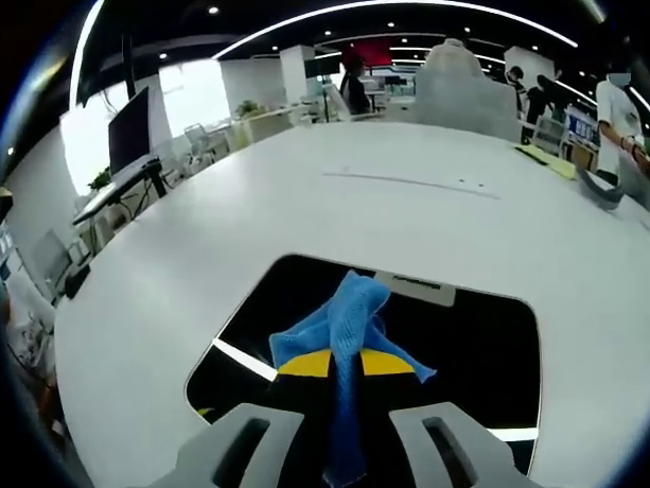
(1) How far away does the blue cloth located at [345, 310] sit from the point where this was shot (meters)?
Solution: 0.116 m
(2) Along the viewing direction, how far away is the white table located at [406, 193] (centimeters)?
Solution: 28.7 cm
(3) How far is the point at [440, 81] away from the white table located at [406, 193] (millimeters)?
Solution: 794 mm
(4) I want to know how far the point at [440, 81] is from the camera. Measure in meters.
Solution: 0.650 m
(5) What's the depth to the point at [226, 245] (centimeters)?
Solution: 25.0 cm
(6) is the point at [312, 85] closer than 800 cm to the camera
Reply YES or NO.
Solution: YES
